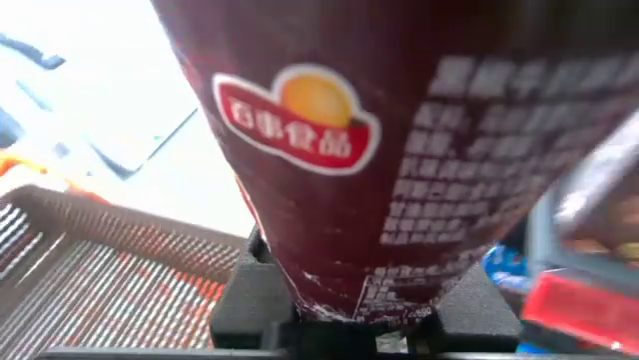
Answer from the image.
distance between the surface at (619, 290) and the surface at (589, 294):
17 mm
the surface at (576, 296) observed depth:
242 mm
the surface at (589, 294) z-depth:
239 mm
